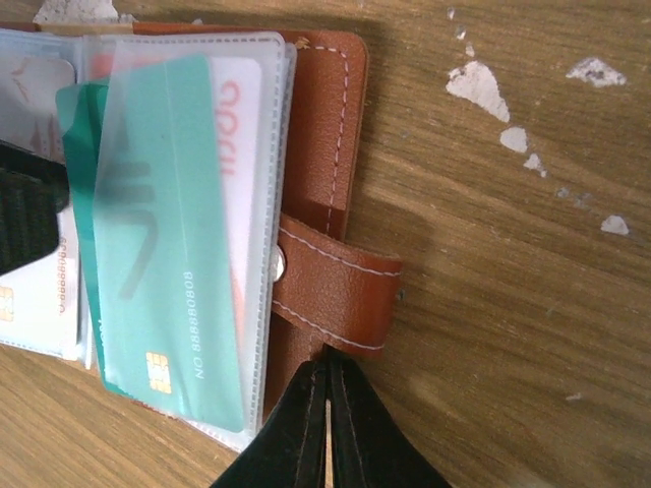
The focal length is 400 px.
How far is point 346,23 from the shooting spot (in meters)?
0.082

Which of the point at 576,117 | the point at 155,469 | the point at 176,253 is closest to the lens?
the point at 576,117

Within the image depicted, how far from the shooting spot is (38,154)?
109 mm

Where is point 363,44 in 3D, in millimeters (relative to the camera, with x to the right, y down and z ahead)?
(7, -39, 76)

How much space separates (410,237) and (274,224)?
1.14 inches

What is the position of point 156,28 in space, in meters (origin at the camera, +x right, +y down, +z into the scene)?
(-0.039, -0.049, 0.090)

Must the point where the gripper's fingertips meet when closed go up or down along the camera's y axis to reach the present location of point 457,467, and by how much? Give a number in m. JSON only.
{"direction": "down", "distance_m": 0.017}

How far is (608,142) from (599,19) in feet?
0.067

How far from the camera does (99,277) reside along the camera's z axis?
0.340ft

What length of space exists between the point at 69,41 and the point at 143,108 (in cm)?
3.4

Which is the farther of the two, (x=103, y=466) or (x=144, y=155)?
(x=103, y=466)

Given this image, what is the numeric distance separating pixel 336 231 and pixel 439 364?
0.037 meters

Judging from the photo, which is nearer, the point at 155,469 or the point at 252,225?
the point at 252,225

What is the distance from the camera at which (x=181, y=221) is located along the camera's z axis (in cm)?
8.8

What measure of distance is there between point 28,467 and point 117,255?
0.124 m

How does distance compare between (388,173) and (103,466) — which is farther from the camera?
(103,466)

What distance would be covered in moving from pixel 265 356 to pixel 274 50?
0.063 metres

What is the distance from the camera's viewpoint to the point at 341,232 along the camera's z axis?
8.4cm

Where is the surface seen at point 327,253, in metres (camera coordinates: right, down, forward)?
(0.000, 0.002, 0.078)

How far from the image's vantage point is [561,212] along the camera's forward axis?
0.073 metres

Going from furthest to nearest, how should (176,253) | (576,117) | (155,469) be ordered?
1. (155,469)
2. (176,253)
3. (576,117)

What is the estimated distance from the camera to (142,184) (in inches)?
3.60

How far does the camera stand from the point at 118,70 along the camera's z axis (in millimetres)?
89

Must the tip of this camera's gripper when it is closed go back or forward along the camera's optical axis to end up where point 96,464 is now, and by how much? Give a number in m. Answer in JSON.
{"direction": "forward", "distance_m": 0.046}

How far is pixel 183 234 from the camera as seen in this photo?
8.9 centimetres

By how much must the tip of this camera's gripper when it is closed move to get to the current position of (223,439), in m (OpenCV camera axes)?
(-0.027, 0.016, 0.005)

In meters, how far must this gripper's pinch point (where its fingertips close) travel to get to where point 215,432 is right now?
0.032
